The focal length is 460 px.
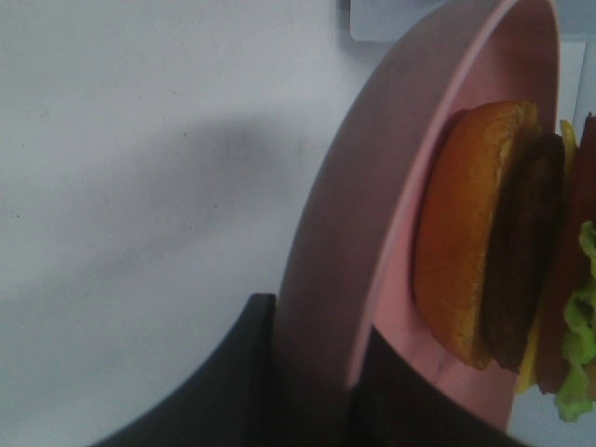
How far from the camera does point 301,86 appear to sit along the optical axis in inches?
14.50

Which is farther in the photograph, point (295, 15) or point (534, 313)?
point (295, 15)

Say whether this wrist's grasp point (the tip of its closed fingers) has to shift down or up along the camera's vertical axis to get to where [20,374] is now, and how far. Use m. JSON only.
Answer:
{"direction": "down", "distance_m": 0.057}

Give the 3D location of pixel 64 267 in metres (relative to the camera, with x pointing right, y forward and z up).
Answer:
(-0.125, 0.252, -0.034)

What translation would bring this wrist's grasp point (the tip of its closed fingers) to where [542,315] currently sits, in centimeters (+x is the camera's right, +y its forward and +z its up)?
(7.0, 1.4, 0.0)

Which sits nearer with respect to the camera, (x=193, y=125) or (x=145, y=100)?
(x=145, y=100)

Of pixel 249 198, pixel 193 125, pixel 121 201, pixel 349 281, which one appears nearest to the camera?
pixel 349 281

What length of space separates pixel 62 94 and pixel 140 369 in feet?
0.57

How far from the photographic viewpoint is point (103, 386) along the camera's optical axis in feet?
0.93

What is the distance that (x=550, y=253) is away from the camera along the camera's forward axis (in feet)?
0.44

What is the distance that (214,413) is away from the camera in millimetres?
67

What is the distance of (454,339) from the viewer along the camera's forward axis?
0.15 metres

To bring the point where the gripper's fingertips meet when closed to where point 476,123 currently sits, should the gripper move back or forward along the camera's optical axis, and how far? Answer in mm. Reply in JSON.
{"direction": "forward", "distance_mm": 29}

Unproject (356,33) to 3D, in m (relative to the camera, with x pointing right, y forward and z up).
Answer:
(0.045, 0.359, 0.131)

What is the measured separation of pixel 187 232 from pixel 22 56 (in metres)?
0.14

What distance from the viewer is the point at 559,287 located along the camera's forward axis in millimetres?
130

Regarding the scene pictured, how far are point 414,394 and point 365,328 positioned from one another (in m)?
0.01

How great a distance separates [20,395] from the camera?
246mm

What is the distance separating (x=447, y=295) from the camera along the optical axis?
14.7 cm

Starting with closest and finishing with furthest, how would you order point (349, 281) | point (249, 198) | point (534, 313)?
point (349, 281)
point (534, 313)
point (249, 198)

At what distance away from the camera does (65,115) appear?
0.24m

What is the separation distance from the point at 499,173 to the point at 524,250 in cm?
2.3

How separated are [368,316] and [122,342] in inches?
9.95

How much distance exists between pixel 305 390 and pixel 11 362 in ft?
0.73

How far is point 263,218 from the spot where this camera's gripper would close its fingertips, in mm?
245

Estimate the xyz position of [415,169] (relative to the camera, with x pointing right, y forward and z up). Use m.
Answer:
(0.019, 0.074, 0.006)

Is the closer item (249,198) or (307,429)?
(307,429)
